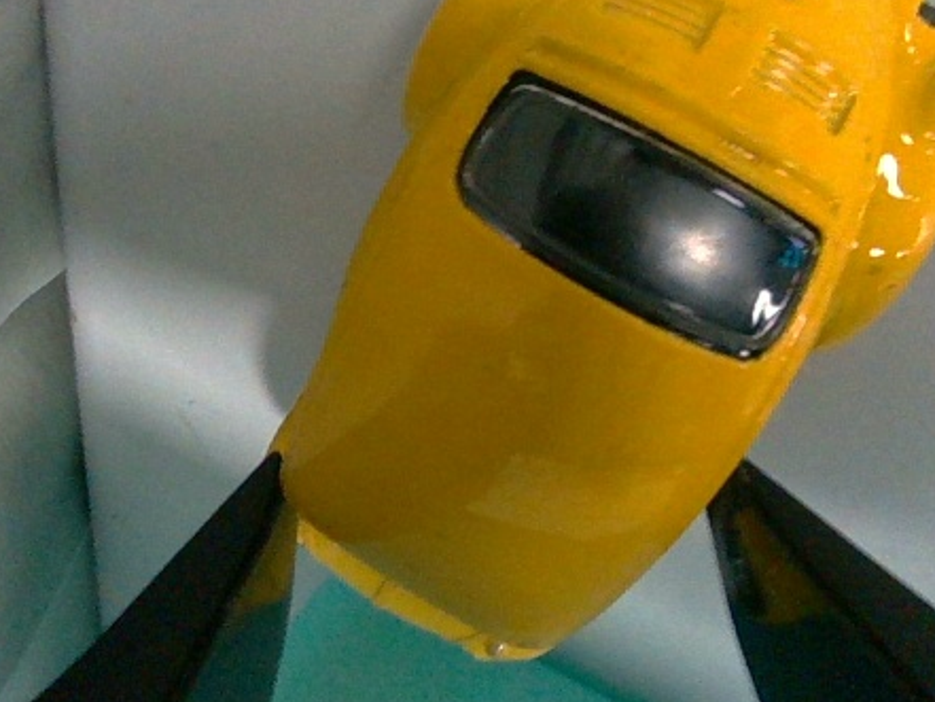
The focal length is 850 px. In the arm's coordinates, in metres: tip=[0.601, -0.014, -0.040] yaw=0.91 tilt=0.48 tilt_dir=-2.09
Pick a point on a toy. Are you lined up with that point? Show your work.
Toy: pixel (694, 107)
Spot straight below the gripper: (486, 457)
Error right in the picture ≈ 0.016 m
Error up in the picture ≈ 0.050 m
Picture right, in the arm's axes = (cos(yaw), sin(yaw)) = (cos(0.91), sin(0.91)) = (0.614, 0.790)
Picture up, in the arm's axes = (-sin(yaw), cos(yaw)) = (-0.790, 0.614)
Move = error right × picture right + error up × picture up = 0.016 × (0.614, 0.790) + 0.050 × (-0.790, 0.614) = (-0.030, 0.043) m
Target = tip + move = (0.601, -0.014) + (-0.030, 0.043) = (0.571, 0.029) m
Distance to move = √((-0.030)² + 0.043²) = 0.052 m
Lined up (within 0.02 m)? 0.052 ≥ 0.02, so no
